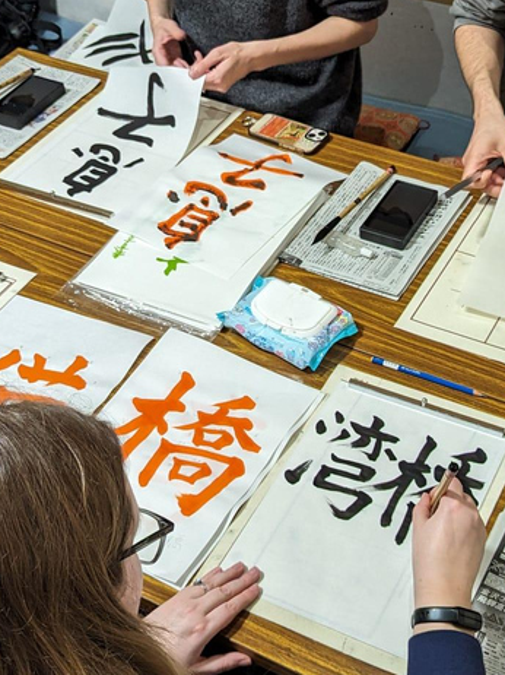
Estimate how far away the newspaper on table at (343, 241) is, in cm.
146.6
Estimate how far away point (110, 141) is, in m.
1.663
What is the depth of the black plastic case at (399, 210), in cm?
150.2
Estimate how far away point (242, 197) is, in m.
1.533
